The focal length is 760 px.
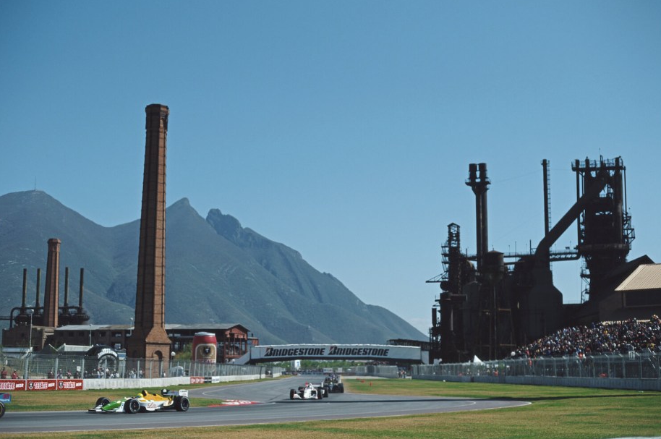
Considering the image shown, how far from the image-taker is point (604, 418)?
25.8 meters

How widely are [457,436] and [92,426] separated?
11.5m

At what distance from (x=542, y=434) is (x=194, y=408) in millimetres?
19229

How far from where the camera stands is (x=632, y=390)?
4510 centimetres

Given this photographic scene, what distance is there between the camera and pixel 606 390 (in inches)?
1843

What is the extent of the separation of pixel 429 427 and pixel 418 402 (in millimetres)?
16280

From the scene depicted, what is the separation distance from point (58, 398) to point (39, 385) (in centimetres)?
962

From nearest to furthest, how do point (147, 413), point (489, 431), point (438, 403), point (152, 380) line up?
point (489, 431) → point (147, 413) → point (438, 403) → point (152, 380)

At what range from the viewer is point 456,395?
4589 cm

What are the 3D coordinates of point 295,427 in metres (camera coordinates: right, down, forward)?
(-1.11, 6.58, 24.14)

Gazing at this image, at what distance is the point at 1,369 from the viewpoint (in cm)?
5093

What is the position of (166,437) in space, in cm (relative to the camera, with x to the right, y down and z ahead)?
(-444, 590, 2065)

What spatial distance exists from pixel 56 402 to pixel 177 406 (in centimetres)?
968

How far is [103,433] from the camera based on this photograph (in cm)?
2173

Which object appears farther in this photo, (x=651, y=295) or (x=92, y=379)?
(x=651, y=295)

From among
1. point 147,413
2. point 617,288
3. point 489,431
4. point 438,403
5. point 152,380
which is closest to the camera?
point 489,431

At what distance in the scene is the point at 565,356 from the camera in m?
57.9

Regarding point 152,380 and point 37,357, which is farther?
point 152,380

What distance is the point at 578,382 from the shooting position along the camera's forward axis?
53.0 meters

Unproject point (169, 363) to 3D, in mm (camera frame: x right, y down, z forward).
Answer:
(-15177, 13570, 71840)

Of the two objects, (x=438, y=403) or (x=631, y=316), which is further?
(x=631, y=316)

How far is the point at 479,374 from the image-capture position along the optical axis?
3047 inches

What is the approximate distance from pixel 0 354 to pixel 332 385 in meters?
25.5
